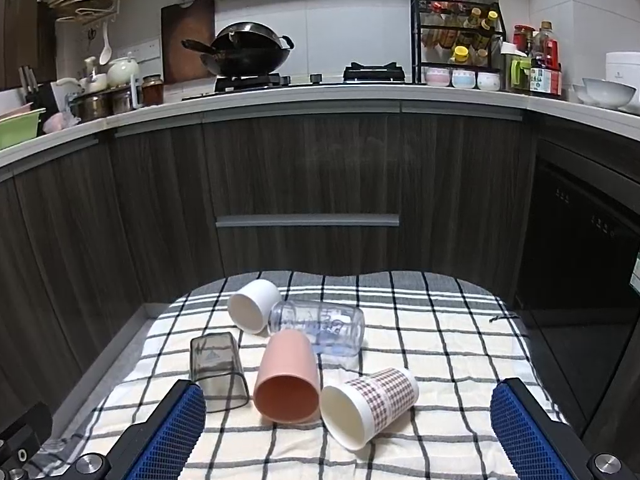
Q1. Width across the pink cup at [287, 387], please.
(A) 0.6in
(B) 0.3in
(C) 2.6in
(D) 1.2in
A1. C

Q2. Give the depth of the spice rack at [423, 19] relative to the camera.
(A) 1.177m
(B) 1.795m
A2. A

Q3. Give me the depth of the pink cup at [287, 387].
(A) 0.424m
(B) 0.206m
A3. A

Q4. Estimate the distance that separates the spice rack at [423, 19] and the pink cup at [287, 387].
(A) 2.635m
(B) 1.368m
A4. B

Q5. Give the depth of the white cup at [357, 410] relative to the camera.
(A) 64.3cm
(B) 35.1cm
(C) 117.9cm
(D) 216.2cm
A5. B

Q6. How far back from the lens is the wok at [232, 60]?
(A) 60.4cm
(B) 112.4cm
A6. B

